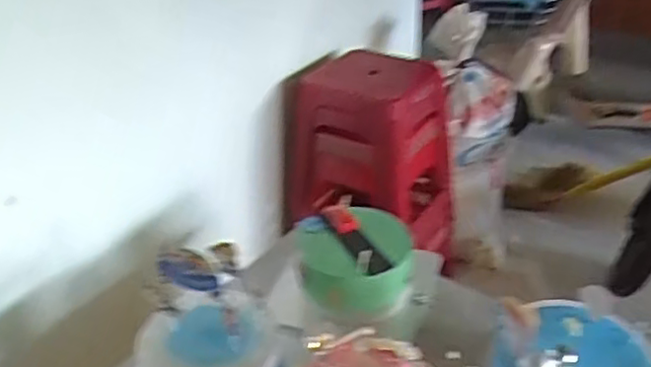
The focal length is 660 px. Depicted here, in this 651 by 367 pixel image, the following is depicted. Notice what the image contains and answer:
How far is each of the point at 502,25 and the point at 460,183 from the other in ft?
2.281

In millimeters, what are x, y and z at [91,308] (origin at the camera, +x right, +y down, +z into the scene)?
(-436, 232, 1219)

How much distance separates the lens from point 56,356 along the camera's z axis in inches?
48.14

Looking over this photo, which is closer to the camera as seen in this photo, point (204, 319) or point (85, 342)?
point (204, 319)

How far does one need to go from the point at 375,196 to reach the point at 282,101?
414 millimetres

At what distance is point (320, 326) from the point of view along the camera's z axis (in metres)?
1.130

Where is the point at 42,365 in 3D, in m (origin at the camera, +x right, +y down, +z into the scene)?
(-0.524, 0.337, 1.216)

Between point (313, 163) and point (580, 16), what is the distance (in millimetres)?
1556

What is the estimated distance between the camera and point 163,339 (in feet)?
3.063

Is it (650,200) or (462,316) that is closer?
(462,316)

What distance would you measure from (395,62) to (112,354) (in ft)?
2.921

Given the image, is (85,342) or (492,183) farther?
(492,183)

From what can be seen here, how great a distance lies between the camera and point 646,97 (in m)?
2.599

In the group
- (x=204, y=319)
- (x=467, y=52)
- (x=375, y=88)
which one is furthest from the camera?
(x=467, y=52)

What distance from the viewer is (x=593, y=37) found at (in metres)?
2.705

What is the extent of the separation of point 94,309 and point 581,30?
222.1cm

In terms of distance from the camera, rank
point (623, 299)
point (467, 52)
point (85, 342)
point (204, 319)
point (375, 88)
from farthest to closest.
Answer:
point (467, 52), point (623, 299), point (375, 88), point (85, 342), point (204, 319)

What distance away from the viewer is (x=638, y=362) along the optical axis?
955 millimetres

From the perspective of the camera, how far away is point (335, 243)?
1125mm

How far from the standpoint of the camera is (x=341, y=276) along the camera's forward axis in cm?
104.6

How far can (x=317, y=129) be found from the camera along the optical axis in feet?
5.156

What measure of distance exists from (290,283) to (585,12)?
2102 mm

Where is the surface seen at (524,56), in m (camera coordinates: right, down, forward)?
(0.771, -0.492, 2.544)
